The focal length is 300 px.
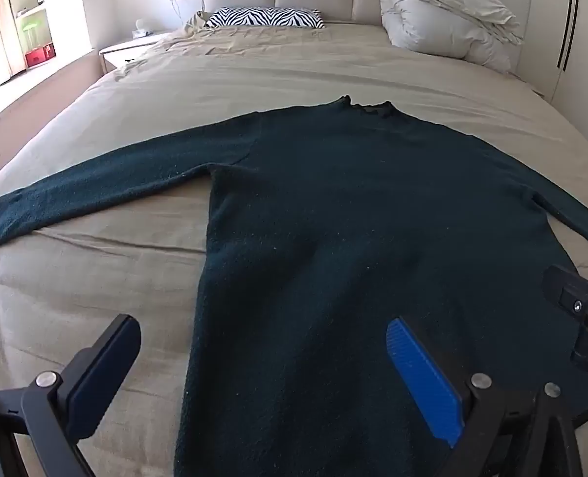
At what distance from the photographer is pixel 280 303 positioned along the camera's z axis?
0.246 metres

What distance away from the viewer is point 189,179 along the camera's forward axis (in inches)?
13.48

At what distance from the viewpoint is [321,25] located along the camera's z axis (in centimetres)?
125.2

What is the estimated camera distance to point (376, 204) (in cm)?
34.0

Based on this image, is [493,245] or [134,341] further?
[493,245]

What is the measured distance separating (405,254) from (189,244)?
0.216m

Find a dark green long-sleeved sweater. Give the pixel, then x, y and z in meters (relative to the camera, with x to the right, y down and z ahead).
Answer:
(340, 243), at (0.047, 0.005, 0.296)

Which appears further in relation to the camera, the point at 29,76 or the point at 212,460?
the point at 29,76

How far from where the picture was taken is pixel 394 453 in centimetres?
16.6

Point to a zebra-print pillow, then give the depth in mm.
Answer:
[267, 19], 1237 mm

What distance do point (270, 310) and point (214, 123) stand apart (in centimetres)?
33.1

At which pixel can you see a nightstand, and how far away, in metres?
[125,50], 1.357 metres

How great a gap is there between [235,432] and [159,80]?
2.481ft

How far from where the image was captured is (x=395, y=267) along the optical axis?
28.0 centimetres

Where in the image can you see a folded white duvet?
(443, 15)

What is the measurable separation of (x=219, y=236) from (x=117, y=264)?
10.7cm

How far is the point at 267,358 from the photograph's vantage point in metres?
0.212

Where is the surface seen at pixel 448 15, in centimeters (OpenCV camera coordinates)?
(70.2, -94.0, 89.4)

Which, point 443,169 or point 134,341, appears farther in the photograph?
point 443,169

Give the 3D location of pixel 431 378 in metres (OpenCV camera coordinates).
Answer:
(0.041, 0.041, 0.074)

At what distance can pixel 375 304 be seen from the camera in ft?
0.827

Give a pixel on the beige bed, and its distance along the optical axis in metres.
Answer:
(76, 282), 0.232 metres
